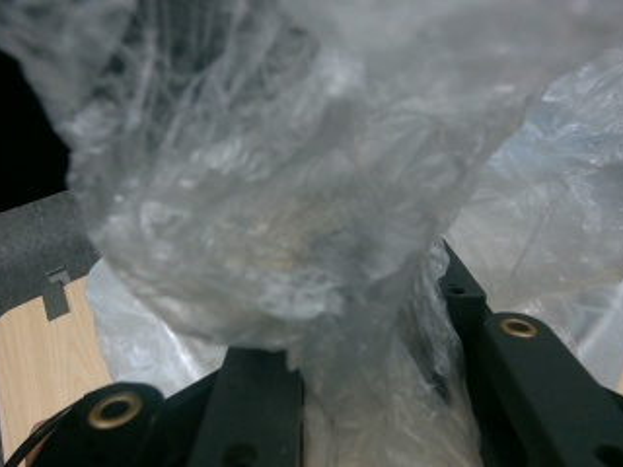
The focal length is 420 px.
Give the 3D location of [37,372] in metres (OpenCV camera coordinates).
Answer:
(-0.260, 0.133, 0.412)

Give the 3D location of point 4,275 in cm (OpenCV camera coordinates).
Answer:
(-86.8, 11.9, 123.2)

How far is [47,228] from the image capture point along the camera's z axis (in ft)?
4.31

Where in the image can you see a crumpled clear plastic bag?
(308,213)

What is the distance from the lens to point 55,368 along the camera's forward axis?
1.356ft

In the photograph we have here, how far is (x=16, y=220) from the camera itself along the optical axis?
1.33m

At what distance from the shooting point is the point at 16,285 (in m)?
1.21

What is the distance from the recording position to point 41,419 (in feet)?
1.26

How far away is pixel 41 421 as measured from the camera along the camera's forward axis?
38.0 cm

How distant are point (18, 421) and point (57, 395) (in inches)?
1.32

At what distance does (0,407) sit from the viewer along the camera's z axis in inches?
15.51

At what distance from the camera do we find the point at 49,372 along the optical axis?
41.1 centimetres

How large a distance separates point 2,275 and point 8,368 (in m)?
1.00

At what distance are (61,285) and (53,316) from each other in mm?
38
